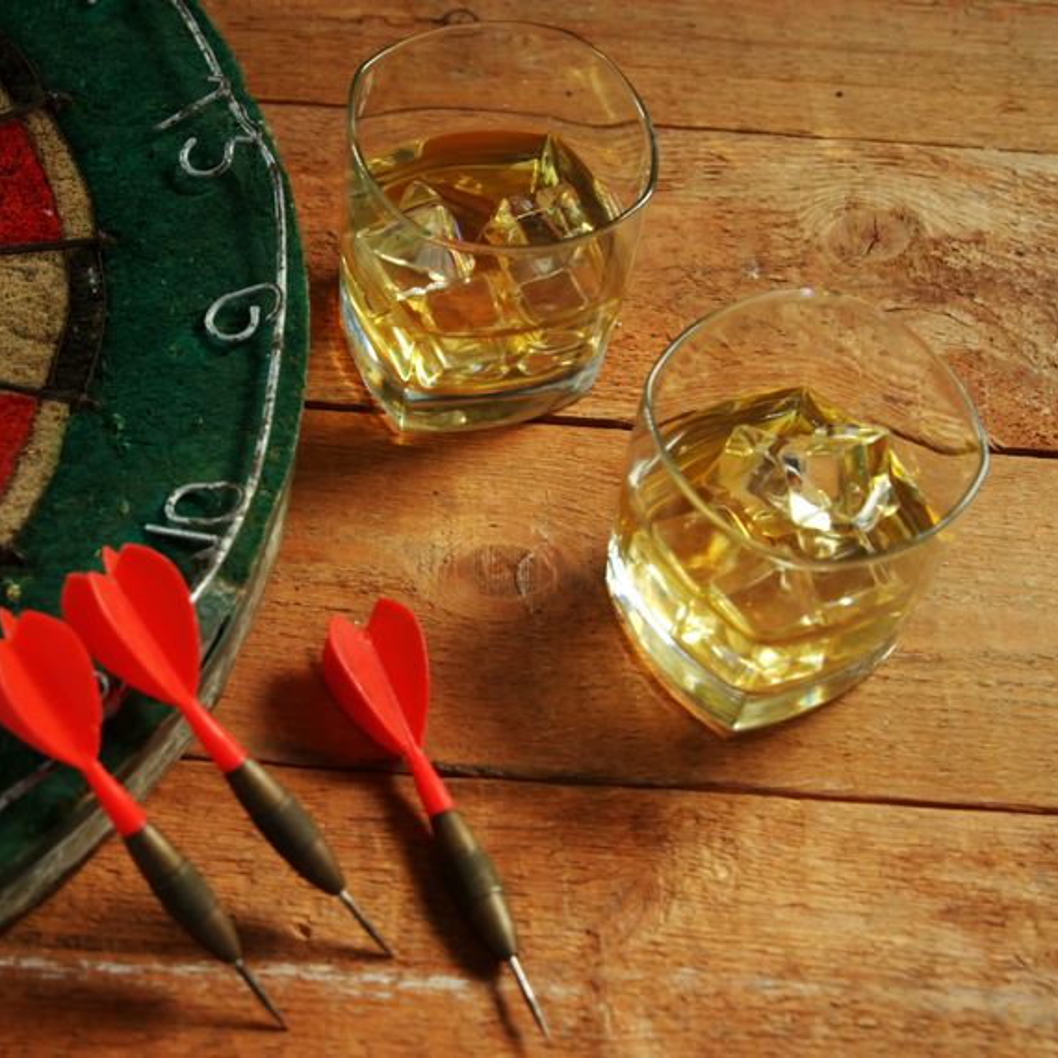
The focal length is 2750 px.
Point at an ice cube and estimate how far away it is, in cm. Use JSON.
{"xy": [810, 485], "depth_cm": 72.7}
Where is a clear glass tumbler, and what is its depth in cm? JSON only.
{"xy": [786, 503], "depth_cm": 72.5}
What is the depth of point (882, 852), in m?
0.721
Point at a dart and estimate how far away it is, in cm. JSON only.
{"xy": [398, 728], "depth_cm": 71.9}
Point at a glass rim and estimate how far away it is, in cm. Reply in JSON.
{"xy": [739, 531], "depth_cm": 68.7}
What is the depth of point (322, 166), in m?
0.849
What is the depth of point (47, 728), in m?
0.675
